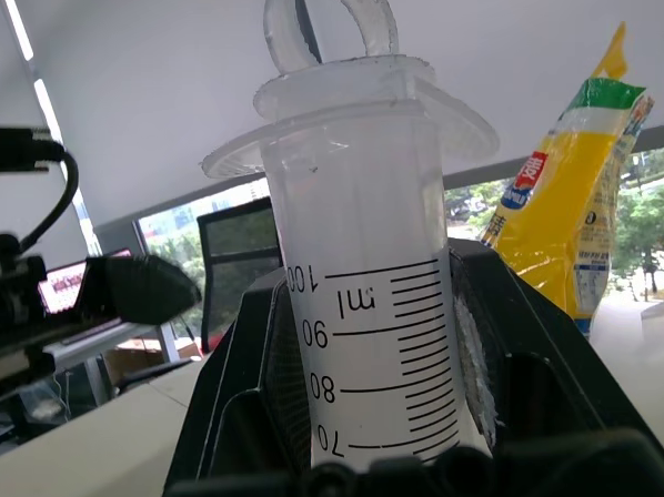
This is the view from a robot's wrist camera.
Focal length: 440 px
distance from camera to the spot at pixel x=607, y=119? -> 23.8 cm
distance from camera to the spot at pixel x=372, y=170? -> 7.6 cm
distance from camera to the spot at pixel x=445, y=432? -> 8.3 cm
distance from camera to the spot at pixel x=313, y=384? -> 8.3 cm
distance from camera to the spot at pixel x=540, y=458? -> 5.8 cm
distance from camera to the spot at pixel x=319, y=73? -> 7.5 cm
